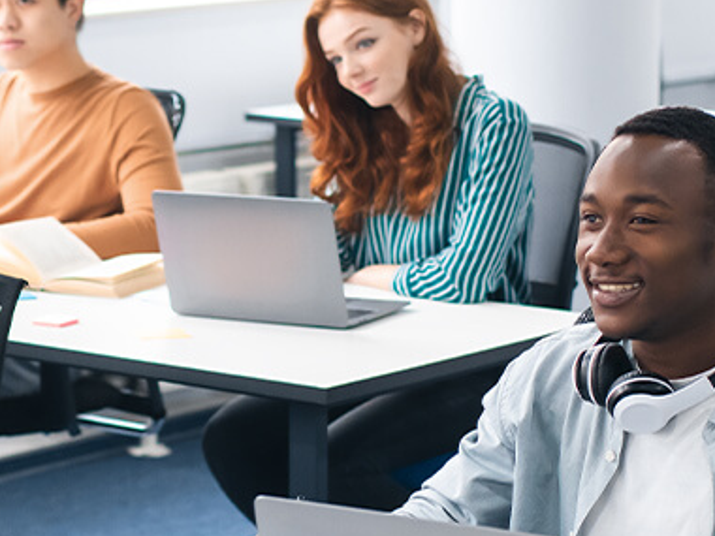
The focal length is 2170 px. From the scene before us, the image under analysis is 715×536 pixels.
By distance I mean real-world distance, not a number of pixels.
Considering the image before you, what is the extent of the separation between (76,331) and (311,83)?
72cm

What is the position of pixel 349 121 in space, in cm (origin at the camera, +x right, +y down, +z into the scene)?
(-1, -25, 369)

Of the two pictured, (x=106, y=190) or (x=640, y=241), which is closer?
(x=640, y=241)

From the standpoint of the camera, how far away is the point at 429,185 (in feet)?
11.8

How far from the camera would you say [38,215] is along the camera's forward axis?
13.6 feet

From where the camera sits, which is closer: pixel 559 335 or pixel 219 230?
pixel 559 335

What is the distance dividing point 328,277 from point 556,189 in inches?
26.1

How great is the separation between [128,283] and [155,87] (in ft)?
6.03

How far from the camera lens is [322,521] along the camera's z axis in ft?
5.59

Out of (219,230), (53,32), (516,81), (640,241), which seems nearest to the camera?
(640,241)

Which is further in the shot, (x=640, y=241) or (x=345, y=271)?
(x=345, y=271)

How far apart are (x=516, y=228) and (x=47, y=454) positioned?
69.7 inches

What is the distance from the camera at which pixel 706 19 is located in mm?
6859

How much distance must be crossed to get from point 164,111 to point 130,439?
102 centimetres

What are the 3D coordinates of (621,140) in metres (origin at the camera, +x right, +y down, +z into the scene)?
(0.22, -0.11, 1.83)

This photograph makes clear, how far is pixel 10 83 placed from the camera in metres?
4.29

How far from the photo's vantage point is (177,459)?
4.91 m

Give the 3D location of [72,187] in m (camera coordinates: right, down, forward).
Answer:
(-0.54, -0.15, 4.11)

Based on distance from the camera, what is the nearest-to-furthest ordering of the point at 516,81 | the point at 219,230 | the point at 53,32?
1. the point at 219,230
2. the point at 53,32
3. the point at 516,81

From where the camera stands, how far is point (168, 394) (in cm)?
528

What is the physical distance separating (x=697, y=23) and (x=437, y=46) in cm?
339

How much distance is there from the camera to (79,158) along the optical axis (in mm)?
4106

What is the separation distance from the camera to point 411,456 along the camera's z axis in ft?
10.6
